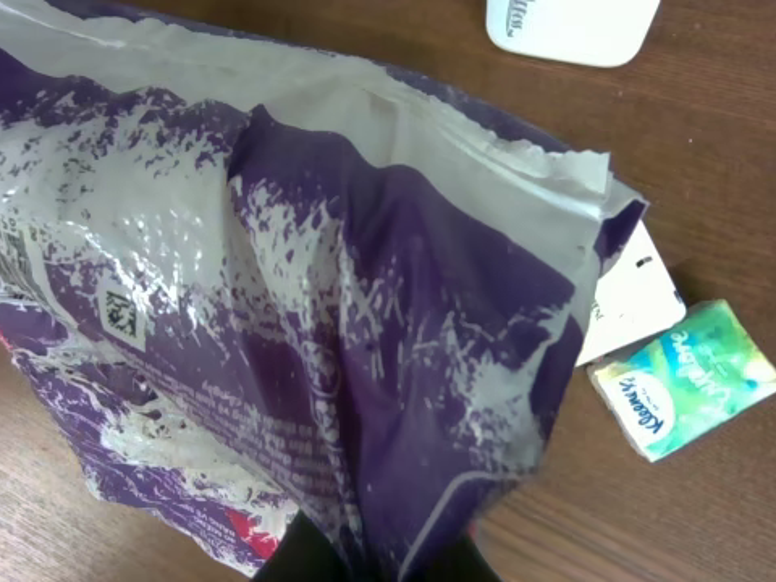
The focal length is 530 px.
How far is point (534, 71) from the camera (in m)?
0.330
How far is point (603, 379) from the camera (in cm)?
26.3
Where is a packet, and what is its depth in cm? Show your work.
Position in the image: (699, 374)
Edges: (617, 418), (751, 339)
Apparent span = √((751 − 617)² + (418 − 339)²) = 156 px
Real span ≈ 7.3 cm
Distance = focal length × real span / apparent span = 530 × 7.3 / 156 = 24.8 cm
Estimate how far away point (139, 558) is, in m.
0.330
